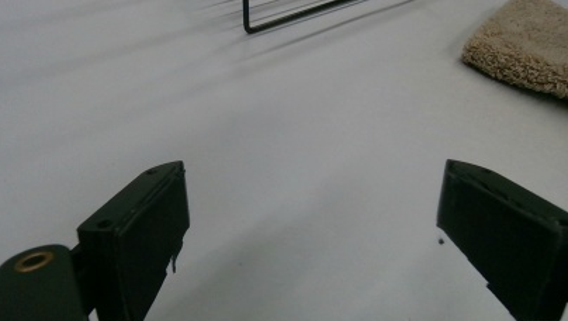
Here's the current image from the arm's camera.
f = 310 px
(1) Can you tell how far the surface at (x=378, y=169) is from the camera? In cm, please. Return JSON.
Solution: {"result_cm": 16.7}
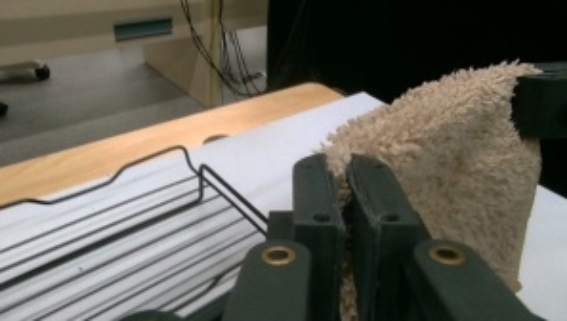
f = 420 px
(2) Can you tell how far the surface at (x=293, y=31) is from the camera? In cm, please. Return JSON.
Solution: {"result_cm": 144.8}
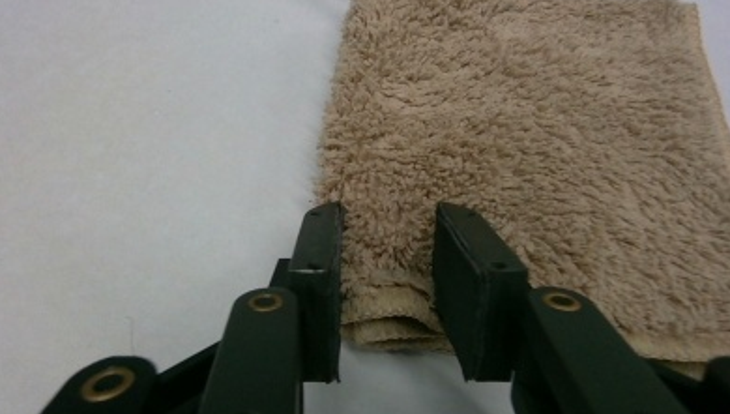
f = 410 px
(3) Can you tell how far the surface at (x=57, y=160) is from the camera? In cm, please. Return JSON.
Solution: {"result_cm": 12.7}
